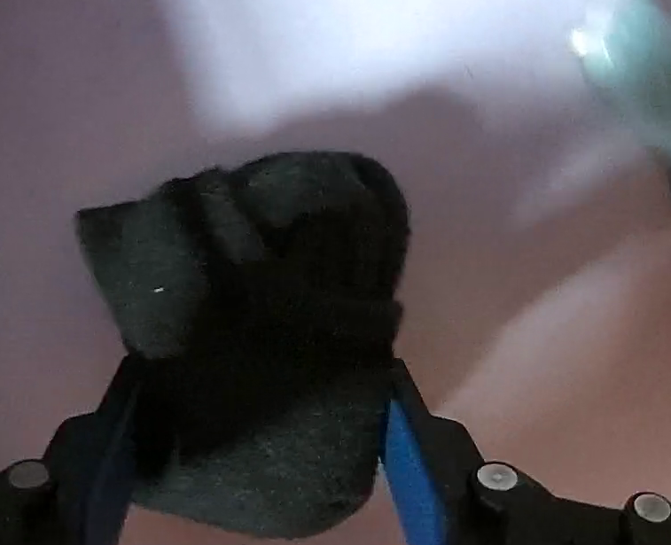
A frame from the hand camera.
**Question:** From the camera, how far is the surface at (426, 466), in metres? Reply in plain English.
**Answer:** The camera is separated from the surface at (426, 466) by 0.086 m.

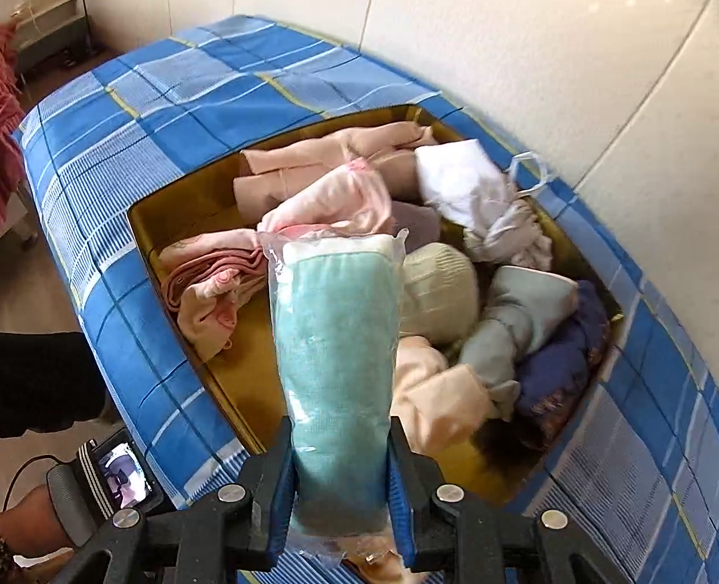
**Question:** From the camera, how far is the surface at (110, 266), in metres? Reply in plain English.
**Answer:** The camera is separated from the surface at (110, 266) by 0.233 m.

